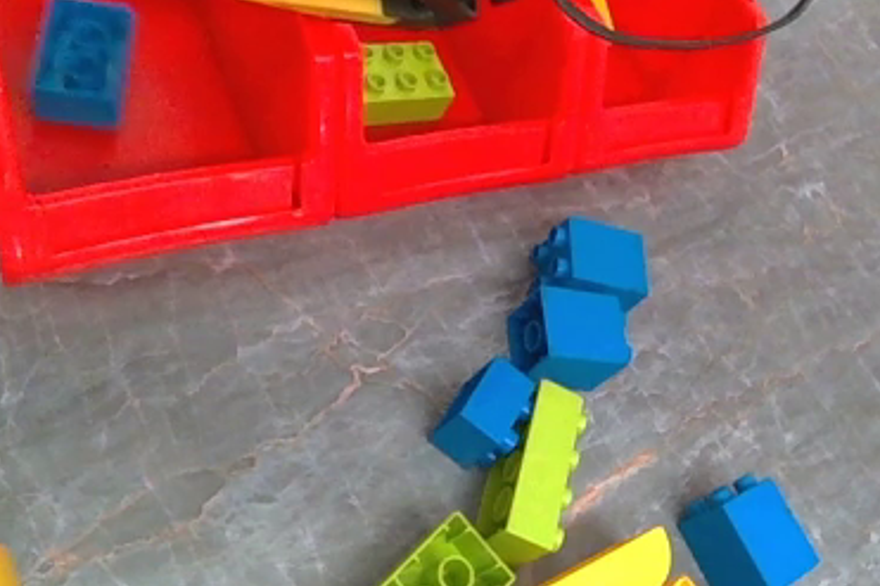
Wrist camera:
To get to the blue lego seen at (743, 534) in this view, which way must the blue brick seen at (475, 435) slide, left or right?
a) right
b) left
-> a) right
Hey, can you tell me if the blue brick seen at (475, 435) is wider than 0.041 meters?
a) Yes
b) No
-> b) No
In this photo, which way must the blue lego seen at (743, 534) travel vertically to reach the blue brick seen at (475, 435): up or down?
a) down
b) up
-> b) up
